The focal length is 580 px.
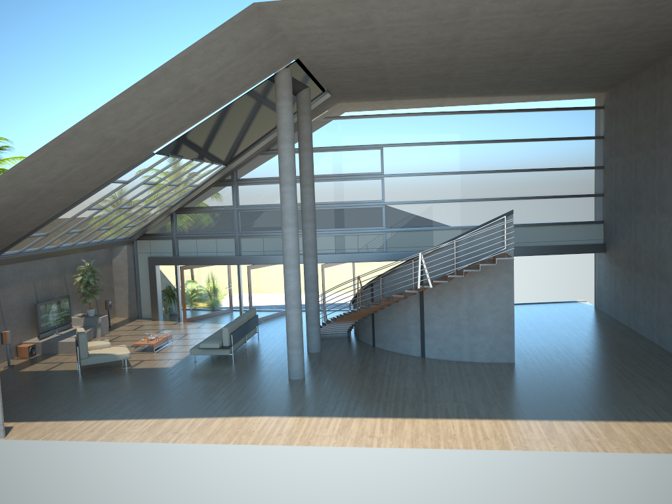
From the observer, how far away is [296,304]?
13.1 metres

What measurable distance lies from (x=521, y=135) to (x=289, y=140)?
9405 millimetres

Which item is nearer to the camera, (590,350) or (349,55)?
(349,55)

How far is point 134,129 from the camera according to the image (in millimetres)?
11291

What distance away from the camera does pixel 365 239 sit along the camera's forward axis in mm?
19127

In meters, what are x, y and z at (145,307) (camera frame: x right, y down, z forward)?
(-6.94, 2.02, 21.19)

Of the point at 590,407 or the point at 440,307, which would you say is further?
the point at 440,307

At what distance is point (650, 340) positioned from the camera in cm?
1539

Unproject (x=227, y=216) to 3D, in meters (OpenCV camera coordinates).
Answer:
(-3.70, -1.22, 19.82)

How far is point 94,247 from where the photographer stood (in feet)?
60.1

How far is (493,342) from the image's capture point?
13.9m

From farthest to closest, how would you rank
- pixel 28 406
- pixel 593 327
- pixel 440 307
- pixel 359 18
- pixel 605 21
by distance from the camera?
pixel 593 327
pixel 440 307
pixel 28 406
pixel 605 21
pixel 359 18

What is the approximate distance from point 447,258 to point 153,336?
8.85 metres

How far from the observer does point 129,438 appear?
10.2 meters

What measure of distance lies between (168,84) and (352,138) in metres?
9.40

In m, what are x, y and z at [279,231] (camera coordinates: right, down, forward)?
(-1.88, -0.69, 19.46)

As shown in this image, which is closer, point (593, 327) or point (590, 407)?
point (590, 407)

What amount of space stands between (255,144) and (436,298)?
7.34m

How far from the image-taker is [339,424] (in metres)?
10.5

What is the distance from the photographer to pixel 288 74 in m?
12.7

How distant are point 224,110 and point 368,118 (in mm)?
6880

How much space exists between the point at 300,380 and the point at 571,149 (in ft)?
39.5

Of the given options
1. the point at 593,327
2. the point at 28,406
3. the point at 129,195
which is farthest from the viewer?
the point at 593,327
